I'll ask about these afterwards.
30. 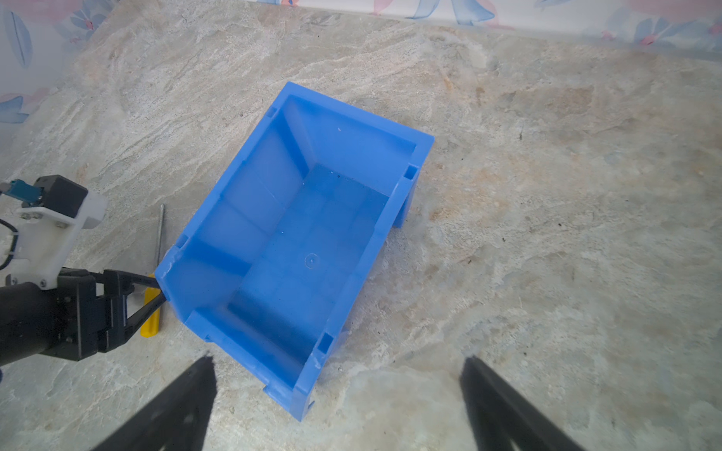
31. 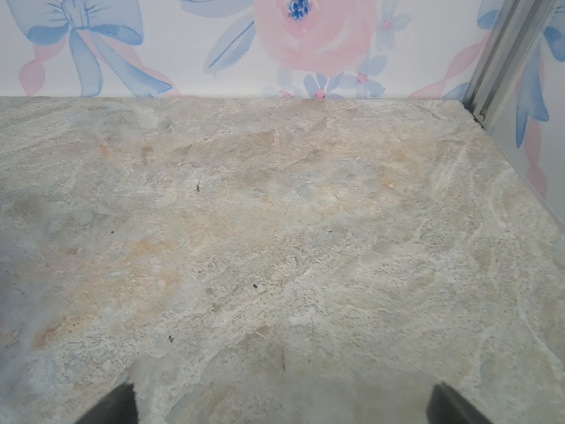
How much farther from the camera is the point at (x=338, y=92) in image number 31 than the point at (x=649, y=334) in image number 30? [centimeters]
16.4 centimeters

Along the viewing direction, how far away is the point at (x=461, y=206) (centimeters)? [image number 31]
26.7 centimeters

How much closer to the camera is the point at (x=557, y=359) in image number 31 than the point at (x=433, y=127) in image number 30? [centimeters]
17.0 centimeters

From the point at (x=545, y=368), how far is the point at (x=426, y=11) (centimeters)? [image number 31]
36.5 centimeters

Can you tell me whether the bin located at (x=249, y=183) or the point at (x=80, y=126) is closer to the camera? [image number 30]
the bin located at (x=249, y=183)

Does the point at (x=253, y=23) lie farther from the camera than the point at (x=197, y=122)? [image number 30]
yes

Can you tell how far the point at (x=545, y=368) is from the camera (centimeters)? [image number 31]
17.7 centimeters

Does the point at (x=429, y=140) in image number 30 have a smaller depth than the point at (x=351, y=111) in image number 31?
yes

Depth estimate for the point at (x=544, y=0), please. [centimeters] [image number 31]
33.7 centimeters

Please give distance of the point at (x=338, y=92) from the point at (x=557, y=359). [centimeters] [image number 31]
35.5 centimeters

